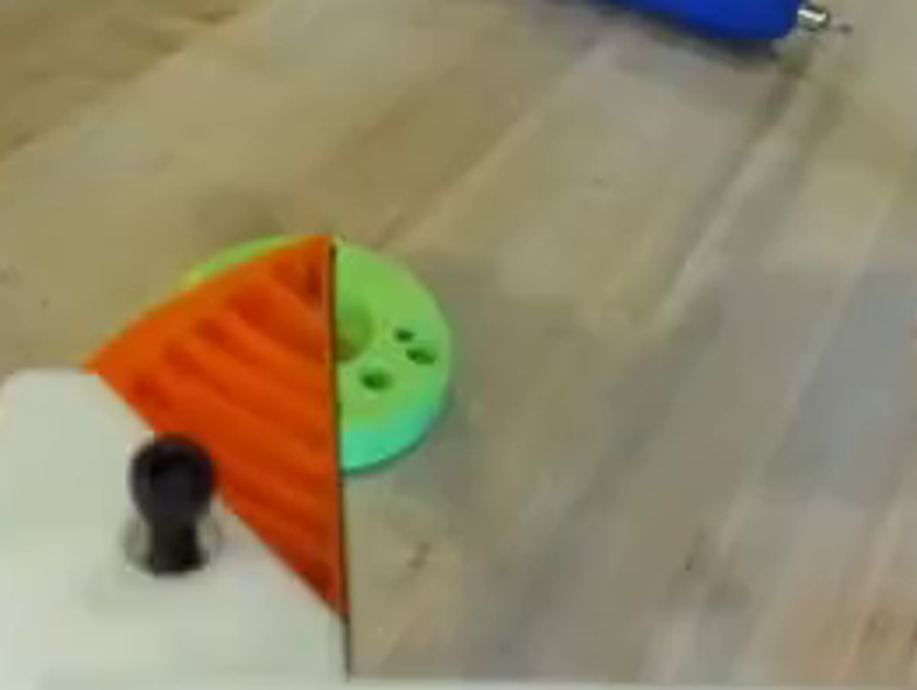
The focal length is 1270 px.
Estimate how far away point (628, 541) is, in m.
0.363
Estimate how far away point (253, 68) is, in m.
0.538
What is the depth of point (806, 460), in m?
0.397
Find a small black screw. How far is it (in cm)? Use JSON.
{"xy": [176, 471], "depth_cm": 13.5}
